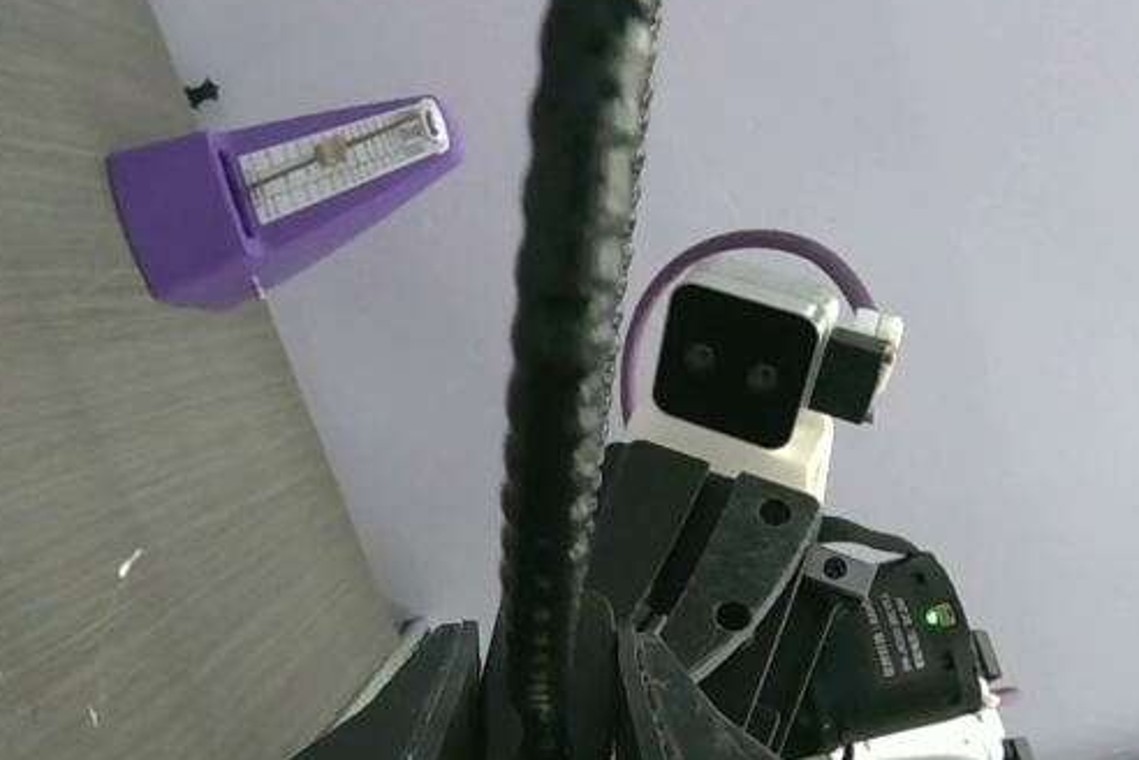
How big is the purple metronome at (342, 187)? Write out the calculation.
Real size ≈ 20.5 cm
Opposite edges: (130, 241), (460, 158)
Apparent size = √((460 − 130)² + (241 − 158)²) = 340 px
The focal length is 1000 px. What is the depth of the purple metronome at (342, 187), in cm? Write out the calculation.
Distance from the camera = focal length × real size ÷ apparent size = 1000 × 20.5 ÷ 340 = 60.3 cm
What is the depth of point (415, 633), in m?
0.843
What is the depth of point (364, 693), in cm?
71.6
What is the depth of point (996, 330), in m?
0.747
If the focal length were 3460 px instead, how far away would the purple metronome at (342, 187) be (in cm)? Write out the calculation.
Distance from the camera = focal length × real size ÷ apparent size = 3460 × 20.5 ÷ 340 = 208.6 cm
